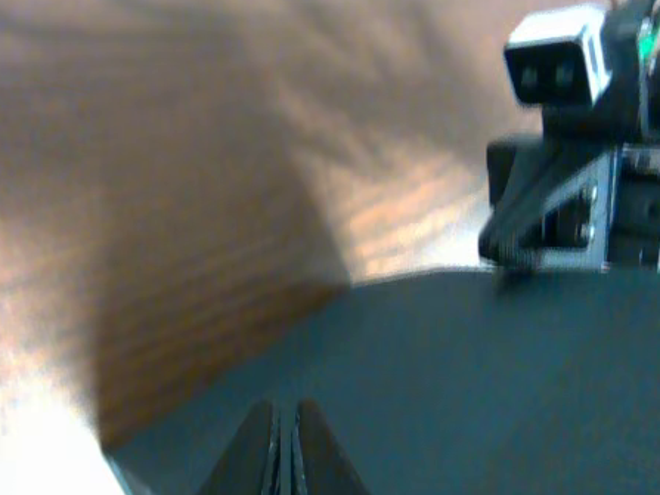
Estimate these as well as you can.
distance camera pixel (x=104, y=480)
23.3 cm.

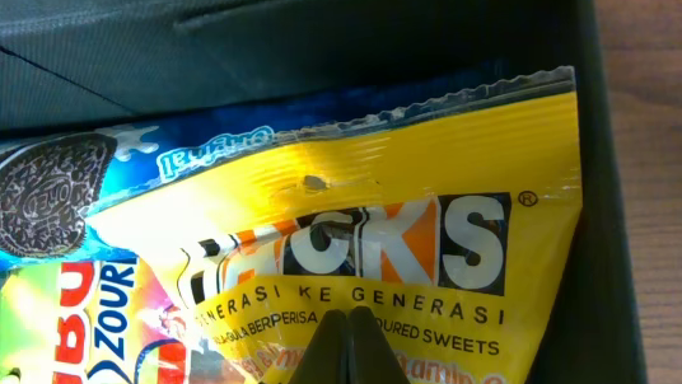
distance camera pixel (x=124, y=54)
9.4 cm.

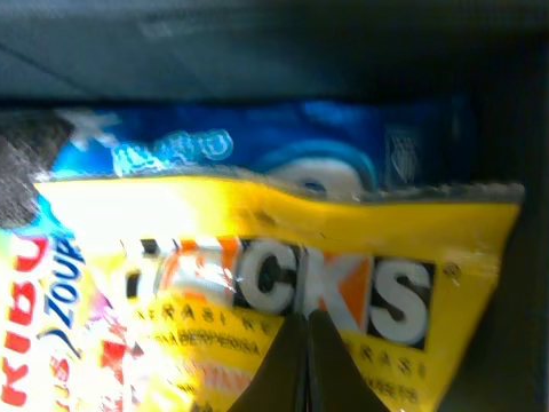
distance camera pixel (x=15, y=308)
14.3 cm.

